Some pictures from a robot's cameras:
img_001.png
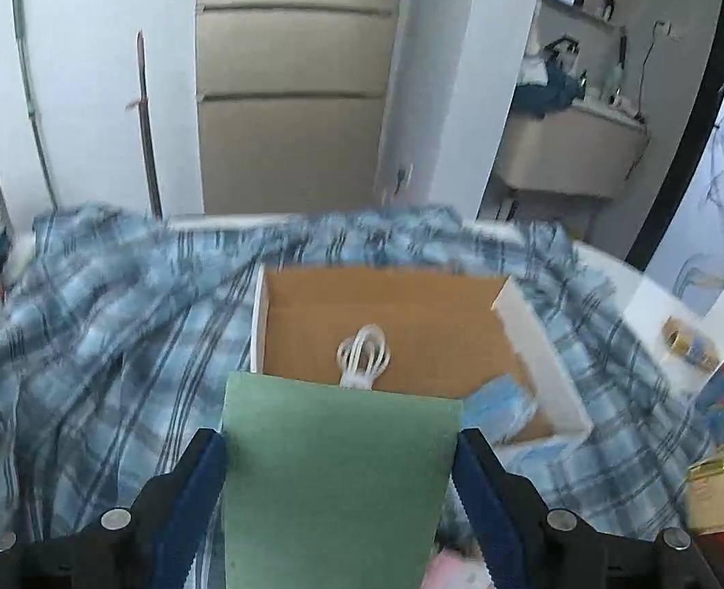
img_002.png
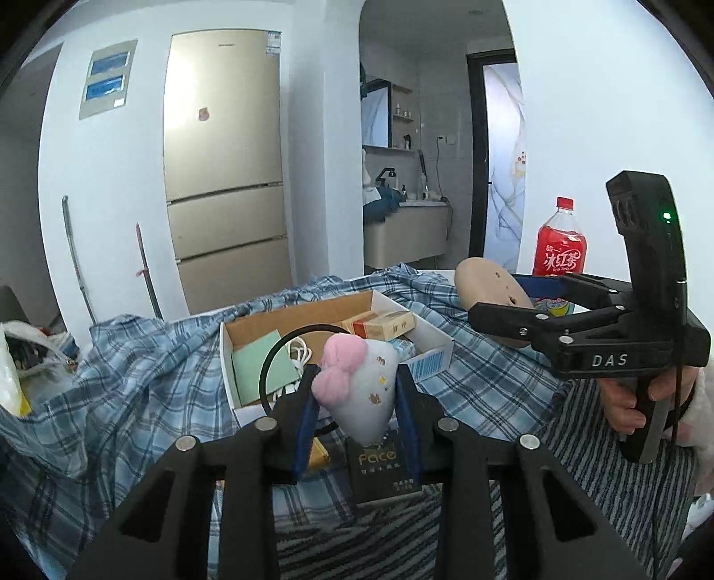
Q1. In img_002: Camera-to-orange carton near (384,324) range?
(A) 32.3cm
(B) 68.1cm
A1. A

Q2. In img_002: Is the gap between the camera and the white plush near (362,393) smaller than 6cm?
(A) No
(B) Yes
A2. A

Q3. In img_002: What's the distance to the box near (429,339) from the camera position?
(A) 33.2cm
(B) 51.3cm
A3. A

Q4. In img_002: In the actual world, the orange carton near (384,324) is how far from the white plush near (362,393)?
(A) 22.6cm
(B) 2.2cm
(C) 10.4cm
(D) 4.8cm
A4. A

